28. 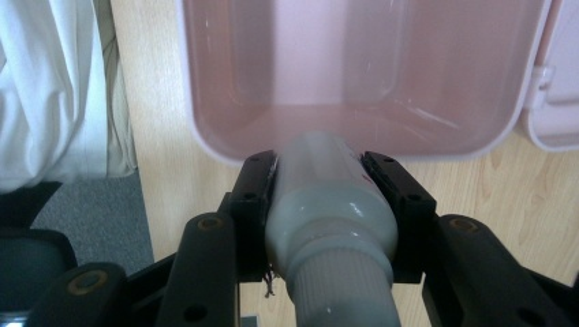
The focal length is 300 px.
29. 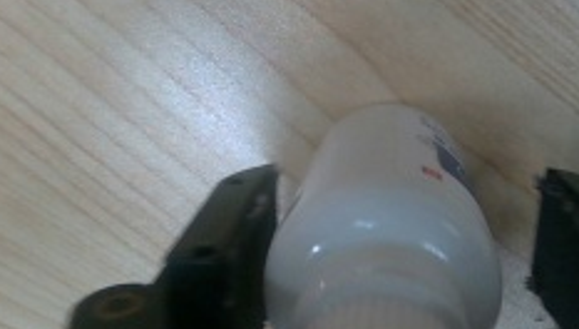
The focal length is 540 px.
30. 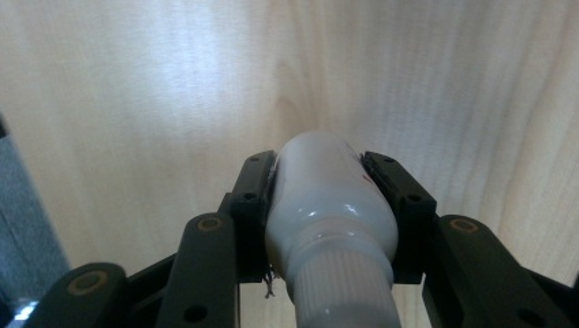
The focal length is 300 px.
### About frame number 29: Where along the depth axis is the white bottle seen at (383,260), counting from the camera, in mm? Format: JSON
{"value_mm": 63}

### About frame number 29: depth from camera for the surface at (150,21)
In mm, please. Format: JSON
{"value_mm": 113}

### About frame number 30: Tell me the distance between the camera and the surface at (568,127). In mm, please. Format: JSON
{"value_mm": 136}

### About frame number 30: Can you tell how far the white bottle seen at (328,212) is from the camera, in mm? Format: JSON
{"value_mm": 71}

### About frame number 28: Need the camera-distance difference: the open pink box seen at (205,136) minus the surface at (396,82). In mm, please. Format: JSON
{"value_mm": -114}

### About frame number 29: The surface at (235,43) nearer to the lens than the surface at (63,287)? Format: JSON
{"value": true}

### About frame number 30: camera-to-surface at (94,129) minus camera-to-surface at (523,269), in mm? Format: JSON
{"value_mm": 75}

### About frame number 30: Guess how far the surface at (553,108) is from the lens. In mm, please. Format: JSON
{"value_mm": 132}

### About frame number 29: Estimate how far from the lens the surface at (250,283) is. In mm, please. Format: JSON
{"value_mm": 79}

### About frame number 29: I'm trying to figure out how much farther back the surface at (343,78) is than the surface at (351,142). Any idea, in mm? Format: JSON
{"value_mm": 28}

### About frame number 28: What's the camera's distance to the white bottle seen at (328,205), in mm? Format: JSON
{"value_mm": 71}

